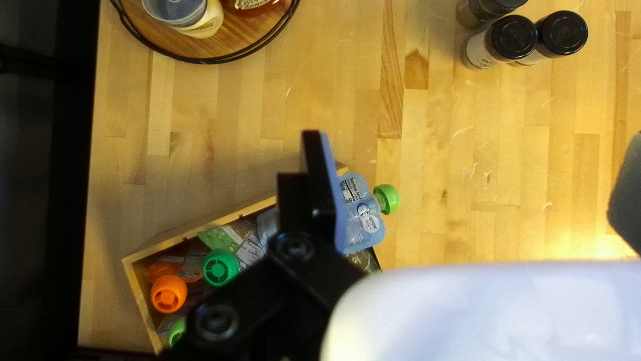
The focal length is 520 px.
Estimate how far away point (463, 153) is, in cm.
62.0
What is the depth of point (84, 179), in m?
0.924
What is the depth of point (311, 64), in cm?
64.0
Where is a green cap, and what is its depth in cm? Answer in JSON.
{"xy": [221, 264], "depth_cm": 48.3}
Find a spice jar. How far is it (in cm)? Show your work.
Position in the image: (503, 42)
Opposite edges: (492, 22), (505, 62)
Size in pixels = √((505 - 492)² + (62 - 22)²) = 42 px
Real size ≈ 4.1 cm
Distance = focal length · real size / size in pixels = 520 · 4.1 / 42 = 50.8 cm
